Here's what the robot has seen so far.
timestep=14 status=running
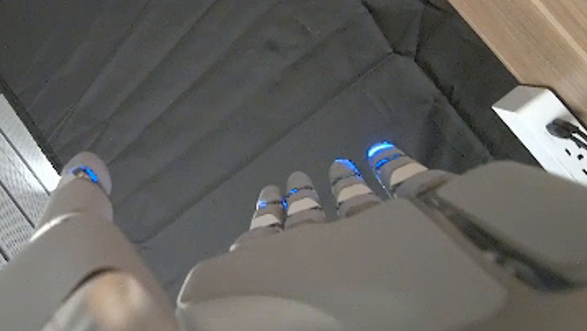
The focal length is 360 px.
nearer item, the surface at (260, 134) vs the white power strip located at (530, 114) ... the white power strip located at (530, 114)
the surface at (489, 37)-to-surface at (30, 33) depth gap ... 177 millimetres
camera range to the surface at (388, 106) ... 717 millimetres
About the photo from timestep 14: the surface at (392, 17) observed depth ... 673 millimetres
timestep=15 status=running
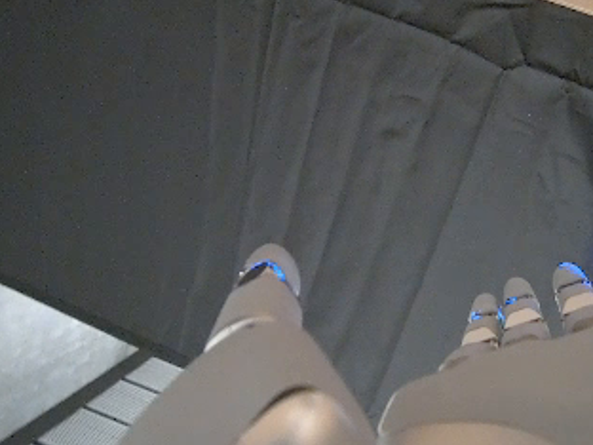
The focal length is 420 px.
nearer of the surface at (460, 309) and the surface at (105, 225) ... the surface at (460, 309)
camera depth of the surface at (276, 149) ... 818 millimetres
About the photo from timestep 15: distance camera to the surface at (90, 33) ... 912 millimetres
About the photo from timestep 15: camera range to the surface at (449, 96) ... 666 millimetres
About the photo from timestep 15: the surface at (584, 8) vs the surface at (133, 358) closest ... the surface at (584, 8)
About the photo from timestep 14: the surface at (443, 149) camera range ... 733 millimetres
